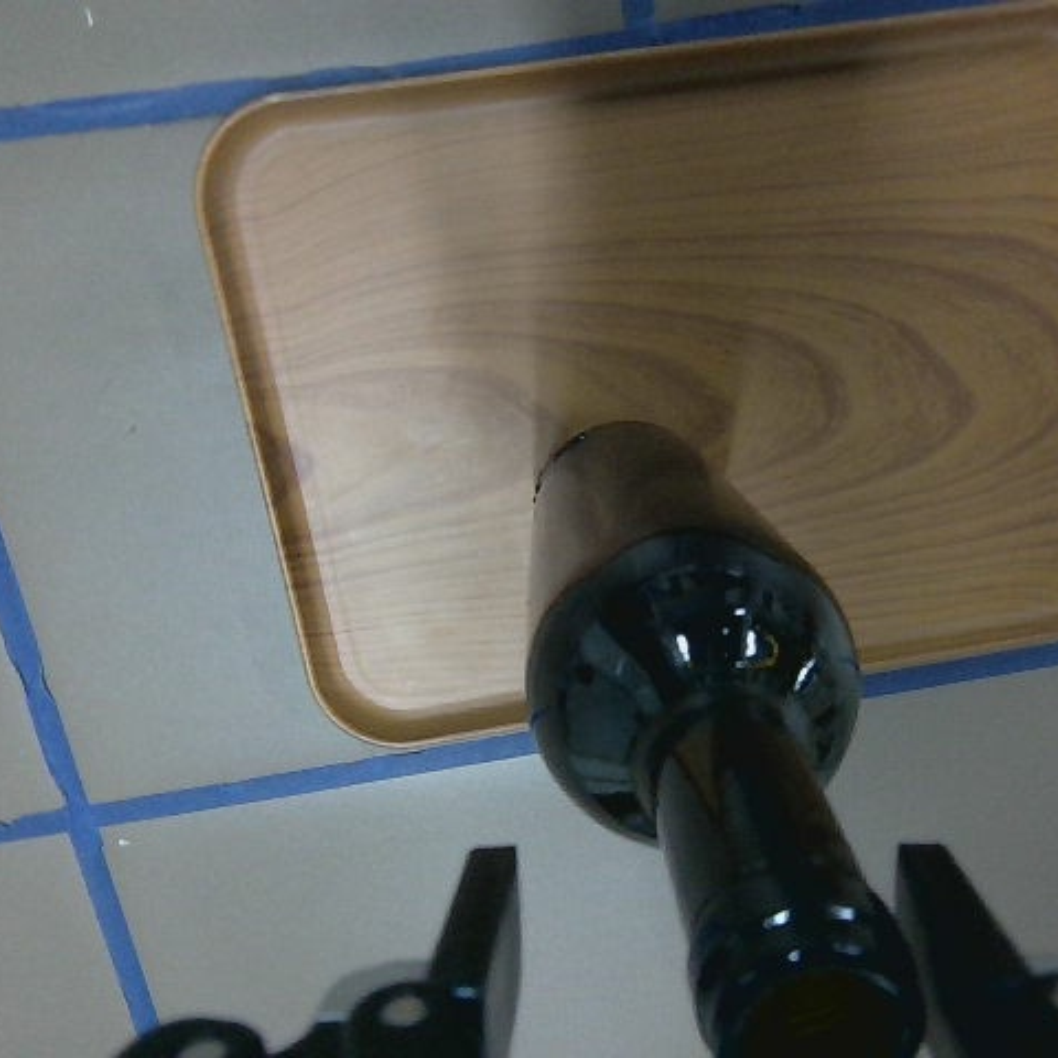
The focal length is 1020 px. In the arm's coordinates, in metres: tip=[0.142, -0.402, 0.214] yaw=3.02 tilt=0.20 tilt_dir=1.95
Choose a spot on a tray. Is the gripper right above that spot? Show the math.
Tray: at (836, 254)
Spot straight below the gripper: (704, 898)
Error right in the picture ≈ 0.082 m
Error up in the picture ≈ 0.095 m
Picture right, in the arm's axes = (cos(yaw), sin(yaw)) = (cos(3.02), sin(3.02)) = (-0.993, 0.121)
Picture up, in the arm's axes = (-sin(yaw), cos(yaw)) = (-0.121, -0.993)
Move = error right × picture right + error up × picture up = 0.082 × (-0.993, 0.121) + 0.095 × (-0.121, -0.993) = (-0.093, -0.084) m
Target = tip + move = (0.142, -0.402) + (-0.093, -0.084) = (0.049, -0.486) m
Distance to move = √((-0.093)² + (-0.084)²) = 0.125 m
Lined up (within 0.02 m)? 0.125 ≥ 0.02, so no
